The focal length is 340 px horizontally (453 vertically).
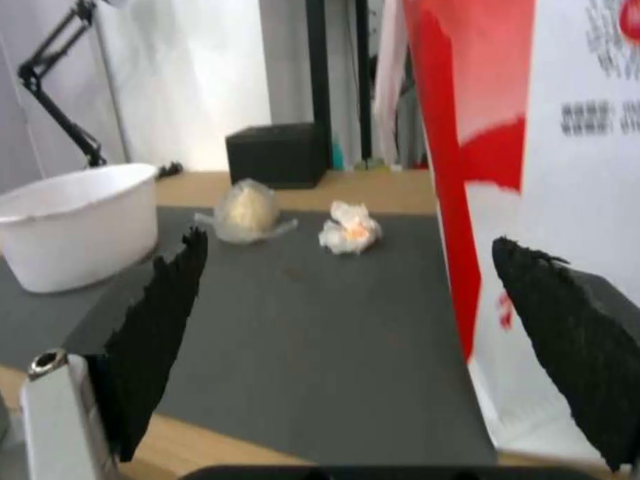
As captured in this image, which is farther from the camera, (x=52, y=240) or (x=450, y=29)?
(x=52, y=240)

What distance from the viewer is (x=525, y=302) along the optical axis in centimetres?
10.4

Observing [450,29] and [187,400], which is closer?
[450,29]

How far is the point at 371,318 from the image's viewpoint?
0.35 meters

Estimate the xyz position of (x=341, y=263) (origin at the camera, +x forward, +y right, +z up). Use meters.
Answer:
(0.452, 0.028, -0.023)

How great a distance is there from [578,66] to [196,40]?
3.136ft

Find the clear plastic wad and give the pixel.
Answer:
(246, 211)

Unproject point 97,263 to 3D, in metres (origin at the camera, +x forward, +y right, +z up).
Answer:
(0.466, -0.309, -0.024)

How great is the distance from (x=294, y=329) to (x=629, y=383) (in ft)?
0.98

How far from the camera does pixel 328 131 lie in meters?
0.98

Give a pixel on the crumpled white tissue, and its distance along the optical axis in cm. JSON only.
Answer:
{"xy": [351, 229], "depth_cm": 48.1}

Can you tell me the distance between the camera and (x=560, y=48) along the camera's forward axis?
163mm

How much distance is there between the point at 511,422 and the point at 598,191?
11.7cm

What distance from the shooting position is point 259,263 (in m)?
0.47

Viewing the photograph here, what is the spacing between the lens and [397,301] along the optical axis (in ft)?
1.23

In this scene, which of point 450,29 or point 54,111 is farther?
point 54,111

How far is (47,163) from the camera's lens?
123.0 cm

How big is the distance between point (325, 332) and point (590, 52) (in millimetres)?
261

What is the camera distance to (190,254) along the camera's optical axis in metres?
0.11
